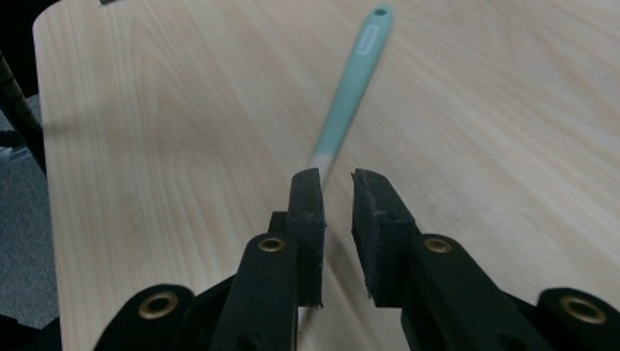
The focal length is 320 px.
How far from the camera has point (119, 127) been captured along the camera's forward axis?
0.17 m

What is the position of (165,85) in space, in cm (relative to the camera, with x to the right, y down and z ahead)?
(-8.3, -5.2, 18.3)

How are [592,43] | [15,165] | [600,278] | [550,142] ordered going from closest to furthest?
[600,278], [550,142], [592,43], [15,165]

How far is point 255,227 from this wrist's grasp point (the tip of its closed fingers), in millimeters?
41

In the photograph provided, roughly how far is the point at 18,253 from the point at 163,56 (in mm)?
862

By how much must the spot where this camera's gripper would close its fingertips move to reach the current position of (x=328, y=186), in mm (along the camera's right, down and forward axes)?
(-1, -2, 26)

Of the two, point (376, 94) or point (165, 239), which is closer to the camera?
point (165, 239)

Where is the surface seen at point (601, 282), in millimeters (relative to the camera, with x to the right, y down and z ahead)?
(99, 36, 107)

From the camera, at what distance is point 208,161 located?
154 mm

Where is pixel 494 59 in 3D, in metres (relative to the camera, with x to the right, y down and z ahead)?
(0.094, -0.059, 0.160)

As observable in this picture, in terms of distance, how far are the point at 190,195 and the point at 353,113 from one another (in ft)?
0.28

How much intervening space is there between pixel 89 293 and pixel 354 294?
4.25 inches

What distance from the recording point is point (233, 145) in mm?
156

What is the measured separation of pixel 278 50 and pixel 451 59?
0.09 m

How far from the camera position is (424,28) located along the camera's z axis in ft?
0.58

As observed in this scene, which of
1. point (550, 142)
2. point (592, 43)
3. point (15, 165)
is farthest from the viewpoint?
point (15, 165)

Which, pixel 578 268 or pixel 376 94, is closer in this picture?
pixel 578 268

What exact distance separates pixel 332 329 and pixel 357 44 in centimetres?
13.9

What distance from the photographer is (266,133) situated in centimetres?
15.7

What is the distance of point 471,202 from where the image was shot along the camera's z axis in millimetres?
126

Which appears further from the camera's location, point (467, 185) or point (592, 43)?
point (592, 43)

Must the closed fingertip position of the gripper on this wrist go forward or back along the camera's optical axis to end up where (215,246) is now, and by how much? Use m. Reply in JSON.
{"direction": "forward", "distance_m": 0.020}

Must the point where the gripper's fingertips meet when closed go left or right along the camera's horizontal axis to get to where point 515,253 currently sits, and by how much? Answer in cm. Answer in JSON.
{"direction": "right", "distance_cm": 6.6}

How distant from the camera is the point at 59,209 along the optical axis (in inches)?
5.99

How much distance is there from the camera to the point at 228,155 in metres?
0.15

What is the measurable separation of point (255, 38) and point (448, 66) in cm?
11.2

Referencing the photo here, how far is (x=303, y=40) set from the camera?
186 mm
